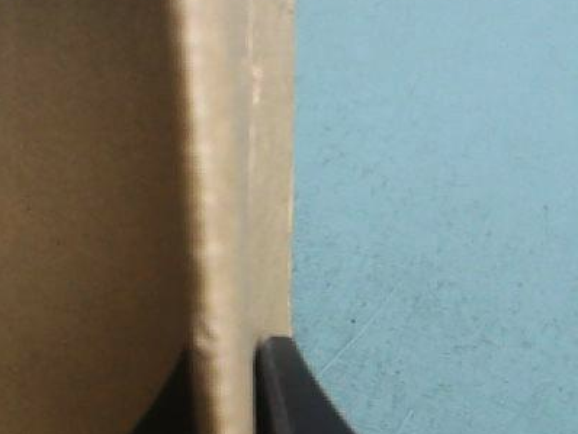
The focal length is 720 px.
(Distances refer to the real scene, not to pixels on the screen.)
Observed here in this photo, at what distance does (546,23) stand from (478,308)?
160 mm

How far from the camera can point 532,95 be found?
0.394 m

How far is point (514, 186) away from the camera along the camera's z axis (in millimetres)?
383

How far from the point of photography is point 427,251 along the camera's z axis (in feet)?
1.205

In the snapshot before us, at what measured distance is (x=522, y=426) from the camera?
0.362 meters

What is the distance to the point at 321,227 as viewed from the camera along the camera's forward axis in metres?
0.358

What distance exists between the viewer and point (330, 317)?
35.1 cm

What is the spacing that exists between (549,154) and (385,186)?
91mm

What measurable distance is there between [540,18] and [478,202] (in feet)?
0.362

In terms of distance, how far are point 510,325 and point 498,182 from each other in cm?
7.3

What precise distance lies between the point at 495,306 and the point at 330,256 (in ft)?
0.285

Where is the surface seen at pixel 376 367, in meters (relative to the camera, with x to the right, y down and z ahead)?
(0.042, 0.072, 0.352)

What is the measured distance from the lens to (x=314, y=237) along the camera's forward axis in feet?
1.169

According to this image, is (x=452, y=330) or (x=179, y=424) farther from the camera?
(x=452, y=330)

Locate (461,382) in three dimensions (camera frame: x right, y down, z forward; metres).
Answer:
(0.083, 0.080, 0.359)

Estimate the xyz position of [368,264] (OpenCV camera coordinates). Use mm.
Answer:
(39, 24, 360)

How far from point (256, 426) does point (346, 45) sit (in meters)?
0.304

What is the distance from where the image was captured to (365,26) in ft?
1.246

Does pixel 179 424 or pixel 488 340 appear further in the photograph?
pixel 488 340

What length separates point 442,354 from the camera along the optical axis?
36.0 centimetres
